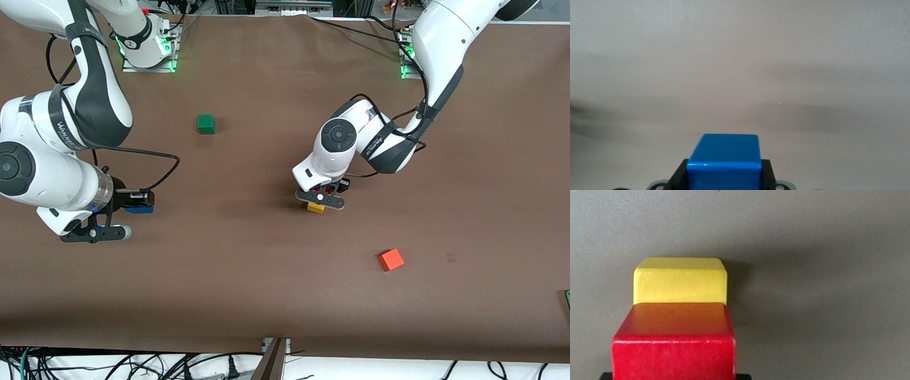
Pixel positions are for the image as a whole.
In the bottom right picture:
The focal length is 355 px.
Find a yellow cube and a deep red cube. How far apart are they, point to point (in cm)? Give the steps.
Yellow cube: pixel (679, 282), depth ≈ 17.9 cm
Deep red cube: pixel (674, 374), depth ≈ 13.7 cm
Gap across the image ≈ 3.3 cm
Depth gap = 17.9 − 13.7 = 4.2 cm
Distance = √(gap across the image² + depth gap²) = √(3.3² + 4.2²) = 5.3 cm
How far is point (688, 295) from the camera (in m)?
0.180
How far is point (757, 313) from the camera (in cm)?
23.3
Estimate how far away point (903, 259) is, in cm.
23.0
